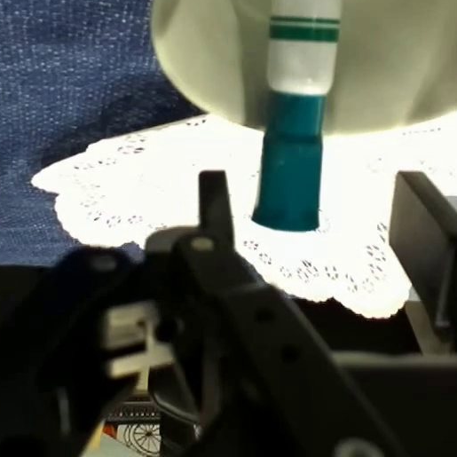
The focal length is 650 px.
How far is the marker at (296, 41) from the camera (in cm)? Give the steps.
Actual size ≈ 1.6 cm
Endpoints: (269, 39), (337, 44)
Size in the image = √((337 − 269)² + (44 − 39)²) = 68 px
Distance from the camera = focal length × actual size ÷ size in the image = 650 × 1.6 ÷ 68 = 15.3 cm
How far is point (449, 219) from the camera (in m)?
0.14
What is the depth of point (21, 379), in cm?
9.0
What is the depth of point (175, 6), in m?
0.14
